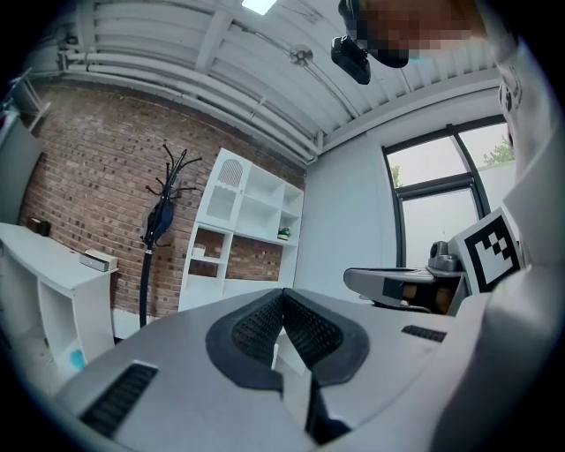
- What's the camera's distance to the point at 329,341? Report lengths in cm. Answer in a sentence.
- The estimated depth of the point at 329,341 from the camera is 5.6 centimeters.
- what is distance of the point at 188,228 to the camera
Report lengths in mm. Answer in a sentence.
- Relative to the camera, the point at 188,228 sits at a depth of 1075 millimeters.
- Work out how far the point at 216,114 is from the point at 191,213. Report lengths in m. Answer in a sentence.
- distance from the point at 216,114 to the point at 191,213 is roughly 1.229 meters
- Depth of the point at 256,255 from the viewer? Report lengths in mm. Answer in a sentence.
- The point at 256,255 appears at a camera distance of 1456 millimeters.
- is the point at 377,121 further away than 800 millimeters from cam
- Yes
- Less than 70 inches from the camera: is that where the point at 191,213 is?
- Yes
